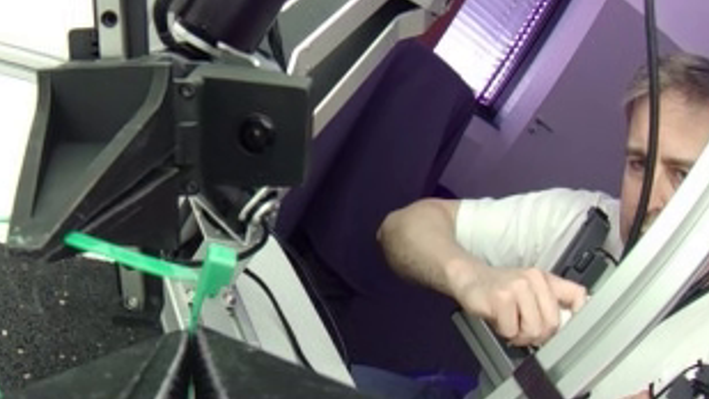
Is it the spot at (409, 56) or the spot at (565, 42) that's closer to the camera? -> Closer: the spot at (409, 56)
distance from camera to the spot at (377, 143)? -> I'd say 107.9 cm.
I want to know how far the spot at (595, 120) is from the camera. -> The camera is 341.3 cm from the spot at (595, 120).
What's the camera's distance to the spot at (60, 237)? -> Roughly 14.4 cm from the viewpoint.
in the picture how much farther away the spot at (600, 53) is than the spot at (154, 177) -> Something like 322.5 cm.
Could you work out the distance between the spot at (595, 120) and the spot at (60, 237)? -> Around 379.7 cm.
